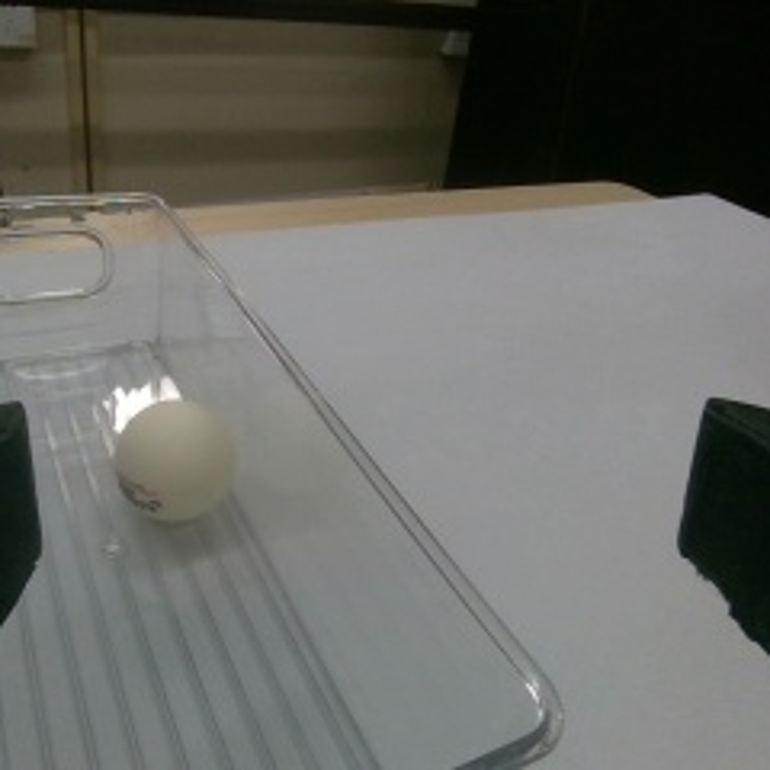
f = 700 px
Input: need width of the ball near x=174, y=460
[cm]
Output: ~3.8 centimeters.
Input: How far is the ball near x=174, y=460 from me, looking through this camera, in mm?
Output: ~228 millimeters.
